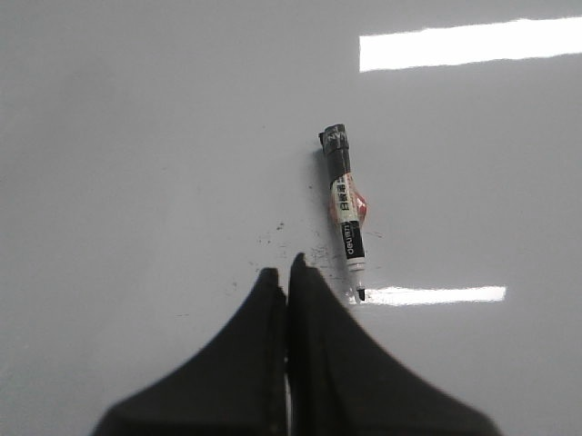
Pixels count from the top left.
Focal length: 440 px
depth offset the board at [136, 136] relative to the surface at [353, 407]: 13.1 in.
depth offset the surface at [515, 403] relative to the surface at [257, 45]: -3.6 in.
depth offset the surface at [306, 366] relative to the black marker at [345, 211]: -10.1 in.
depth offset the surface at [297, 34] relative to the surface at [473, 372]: 3.4 in.
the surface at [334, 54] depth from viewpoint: 15.9 in.
